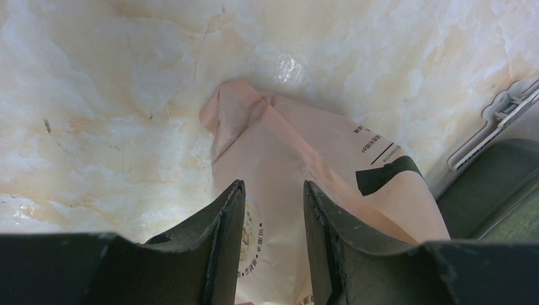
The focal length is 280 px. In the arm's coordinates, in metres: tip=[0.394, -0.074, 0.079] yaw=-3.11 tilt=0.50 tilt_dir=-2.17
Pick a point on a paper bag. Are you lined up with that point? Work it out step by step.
Paper bag: at (285, 143)
Where the gripper would land: (262, 168)
Gap right in the image ≈ 0.015 m
Gap up in the image ≈ 0.014 m
Image right, in the arm's axes = (cos(yaw), sin(yaw)) = (cos(-3.11), sin(-3.11)) = (-1.000, -0.032)
Image up, in the arm's axes = (-sin(yaw), cos(yaw)) = (0.032, -1.000)
Move = gap right × image right + gap up × image up = 0.015 × (-1.000, -0.032) + 0.014 × (0.032, -1.000) = (-0.015, -0.014) m
Target = tip + move = (0.394, -0.074) + (-0.015, -0.014) = (0.379, -0.088) m
Distance to move = √((-0.015)² + (-0.014)²) = 0.021 m
Lined up (within 0.02 m)? 0.021 ≥ 0.02, so no
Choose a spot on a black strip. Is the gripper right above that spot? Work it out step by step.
Black strip: at (373, 178)
Where the gripper would land: (262, 168)
Gap right in the image ≈ 0.063 m
Gap up in the image ≈ -0.004 m
Image right, in the arm's axes = (cos(yaw), sin(yaw)) = (cos(-3.11), sin(-3.11)) = (-1.000, -0.032)
Image up, in the arm's axes = (-sin(yaw), cos(yaw)) = (0.032, -1.000)
Move = gap right × image right + gap up × image up = 0.063 × (-1.000, -0.032) + (-0.004) × (0.032, -1.000) = (-0.063, 0.002) m
Target = tip + move = (0.394, -0.074) + (-0.063, 0.002) = (0.331, -0.072) m
Distance to move = √((-0.063)² + 0.002²) = 0.063 m
Lined up (within 0.02 m)? 0.063 ≥ 0.02, so no
